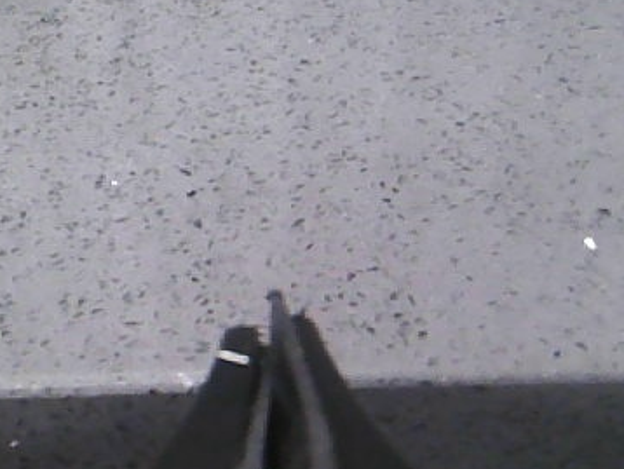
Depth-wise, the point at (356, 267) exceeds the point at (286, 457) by 100 millimetres.
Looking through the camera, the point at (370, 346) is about 175 millimetres away.
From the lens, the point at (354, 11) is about 275 millimetres away.
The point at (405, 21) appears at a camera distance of 270 millimetres.
